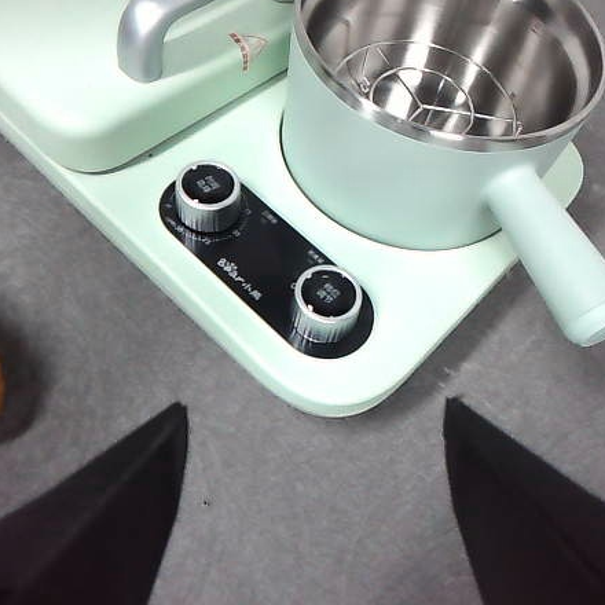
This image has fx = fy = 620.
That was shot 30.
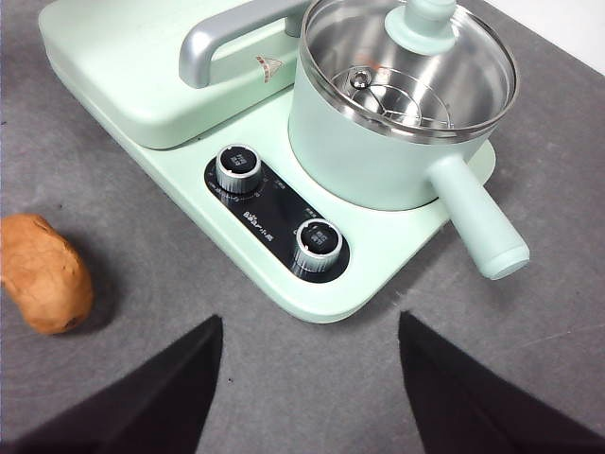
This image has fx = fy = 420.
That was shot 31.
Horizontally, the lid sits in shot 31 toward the right.
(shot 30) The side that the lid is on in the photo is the left.
